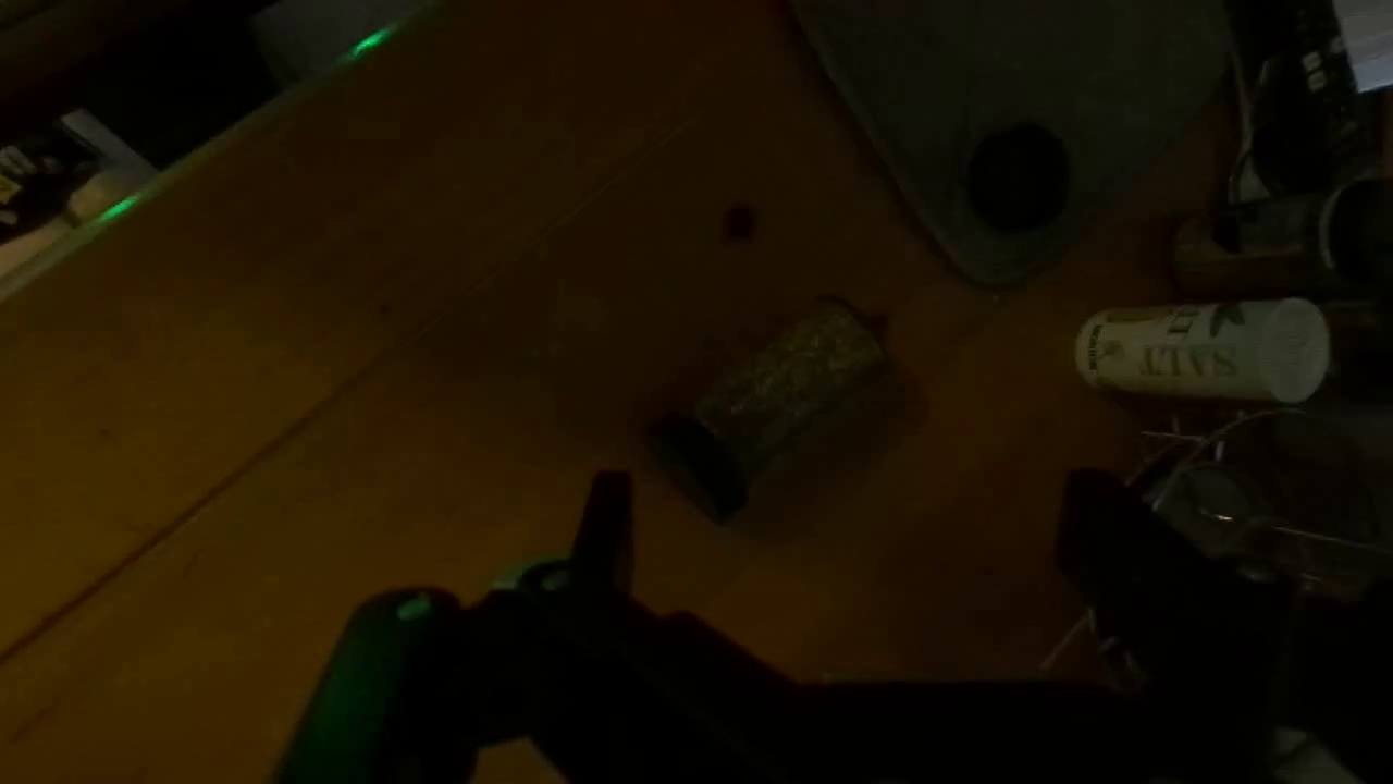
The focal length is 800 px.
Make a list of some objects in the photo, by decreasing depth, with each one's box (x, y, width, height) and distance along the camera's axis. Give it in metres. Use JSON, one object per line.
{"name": "gray cutting board", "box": [791, 0, 438, 285], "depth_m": 0.363}
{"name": "dark cylindrical container", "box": [1173, 180, 220, 119], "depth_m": 0.333}
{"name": "dark cylindrical container", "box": [651, 301, 238, 221], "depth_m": 0.277}

